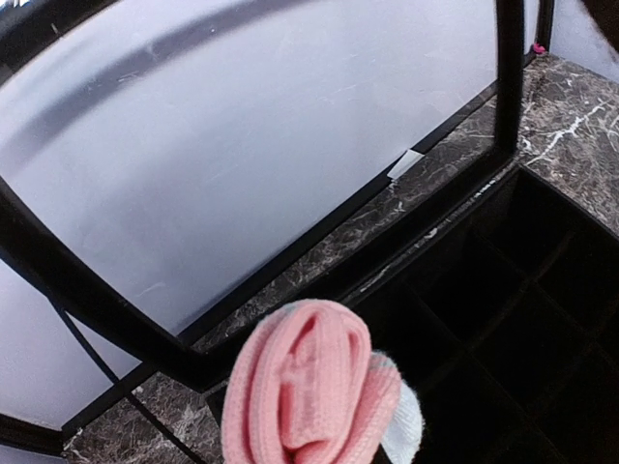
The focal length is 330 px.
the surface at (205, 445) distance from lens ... 0.263 m
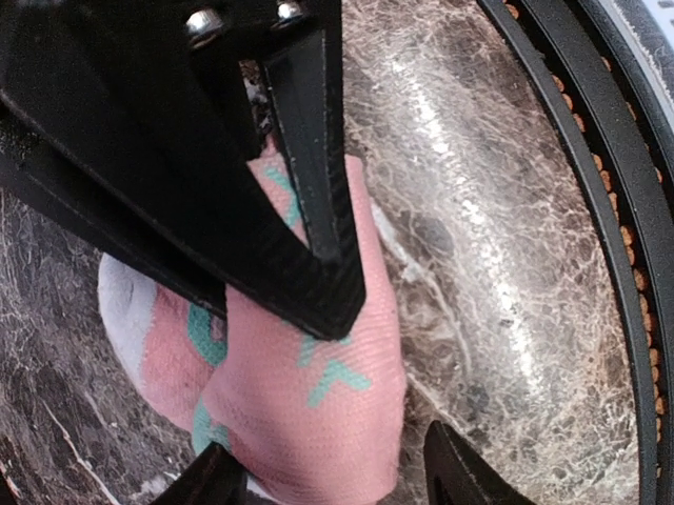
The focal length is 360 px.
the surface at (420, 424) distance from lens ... 0.107 m
